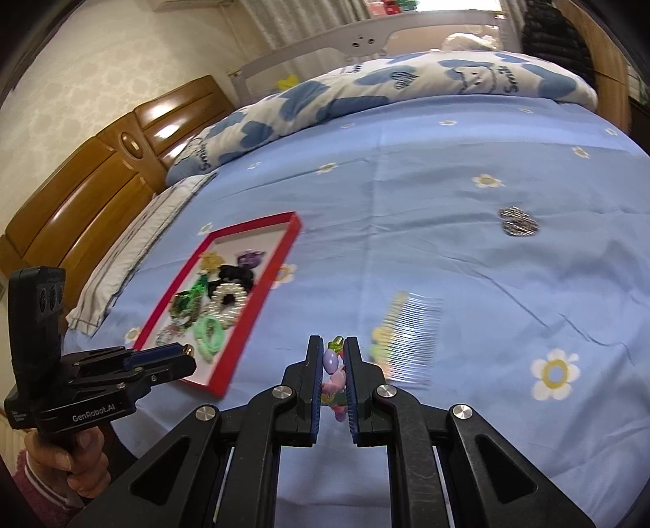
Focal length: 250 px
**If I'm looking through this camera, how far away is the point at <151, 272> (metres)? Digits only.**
0.520

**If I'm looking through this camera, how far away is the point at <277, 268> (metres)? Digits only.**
0.328

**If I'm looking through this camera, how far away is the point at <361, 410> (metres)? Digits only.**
0.069

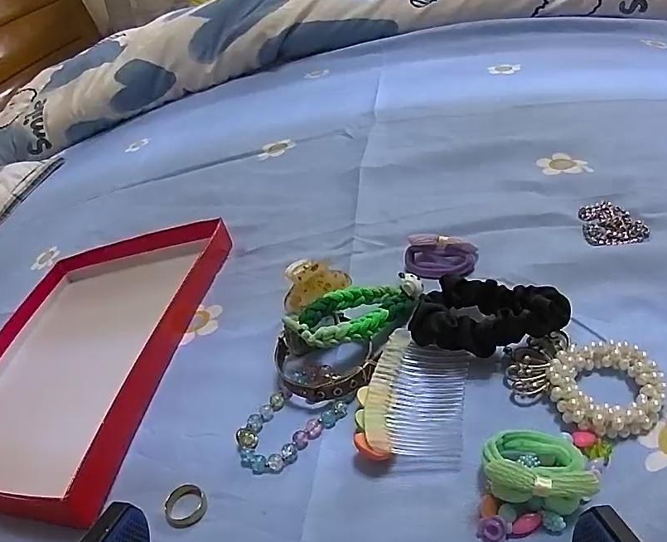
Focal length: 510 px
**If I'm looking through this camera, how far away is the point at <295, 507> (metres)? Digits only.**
0.219

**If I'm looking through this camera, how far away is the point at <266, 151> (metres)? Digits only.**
0.613

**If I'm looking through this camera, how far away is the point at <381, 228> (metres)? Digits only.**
0.405

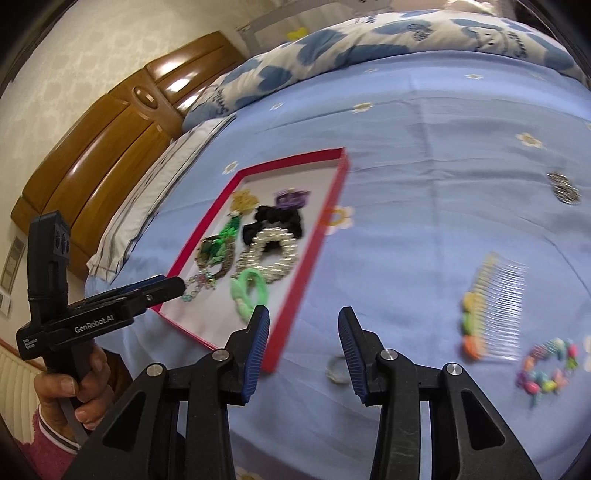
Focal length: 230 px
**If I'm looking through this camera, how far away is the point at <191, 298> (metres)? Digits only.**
0.279

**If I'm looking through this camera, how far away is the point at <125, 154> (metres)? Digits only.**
0.757

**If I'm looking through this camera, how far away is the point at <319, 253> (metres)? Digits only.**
0.232

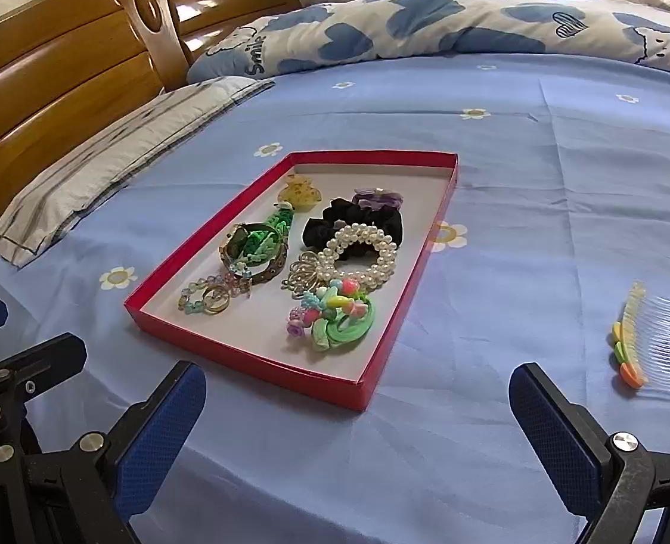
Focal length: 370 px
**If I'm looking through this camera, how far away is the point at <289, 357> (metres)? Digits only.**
0.235

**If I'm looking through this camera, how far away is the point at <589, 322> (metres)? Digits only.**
0.199

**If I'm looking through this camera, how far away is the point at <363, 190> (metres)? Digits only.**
0.353

